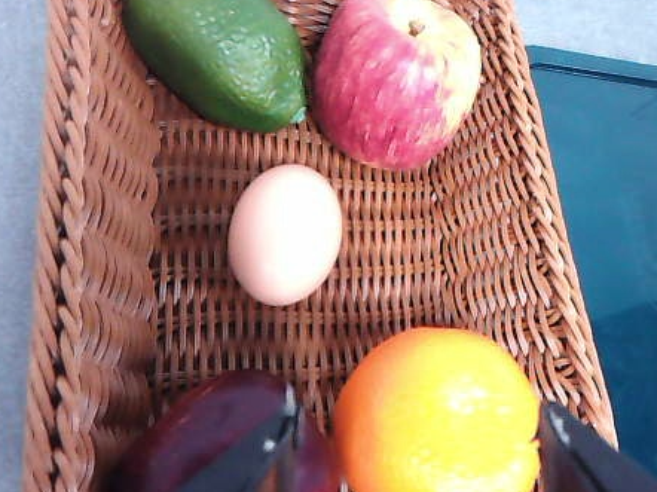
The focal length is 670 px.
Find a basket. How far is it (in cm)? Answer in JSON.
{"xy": [458, 244], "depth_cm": 31.8}
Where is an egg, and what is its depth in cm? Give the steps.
Position in the image: (286, 217)
Edge pixels: (284, 165), (284, 303)
Size in the image = 303 − 165 = 138 px
Actual size ≈ 5.6 cm
Depth = focal length × actual size ÷ size in the image = 670 × 5.6 ÷ 138 = 27.2 cm
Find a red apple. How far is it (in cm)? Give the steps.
Position in the image: (396, 85)
Edge pixels: (352, 157), (433, 1)
Size in the image = √((433 − 352)² + (157 − 1)²) = 176 px
Actual size ≈ 7.6 cm
Depth = focal length × actual size ÷ size in the image = 670 × 7.6 ÷ 176 = 28.9 cm
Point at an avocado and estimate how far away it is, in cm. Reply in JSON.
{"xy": [204, 28], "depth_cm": 26.0}
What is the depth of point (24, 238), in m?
0.27
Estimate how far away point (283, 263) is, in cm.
25.2
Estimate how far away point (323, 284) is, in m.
0.30
